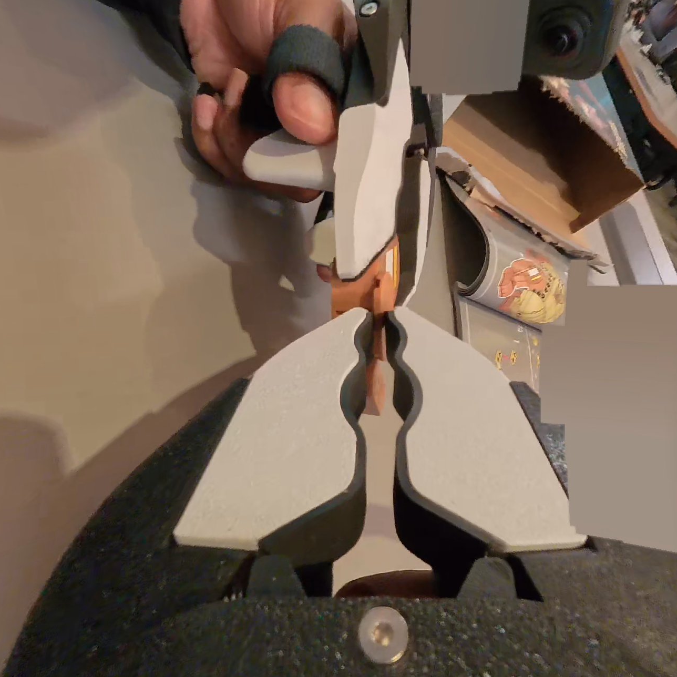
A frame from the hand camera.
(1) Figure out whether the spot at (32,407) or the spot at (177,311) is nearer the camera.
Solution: The spot at (32,407).
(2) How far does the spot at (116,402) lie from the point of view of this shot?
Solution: 171 mm.
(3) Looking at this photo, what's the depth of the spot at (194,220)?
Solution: 223 mm.
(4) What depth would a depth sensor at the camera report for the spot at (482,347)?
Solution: 282 mm.
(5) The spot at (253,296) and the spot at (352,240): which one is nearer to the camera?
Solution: The spot at (352,240).
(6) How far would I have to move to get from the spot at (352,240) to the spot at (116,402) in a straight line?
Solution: 110 mm.
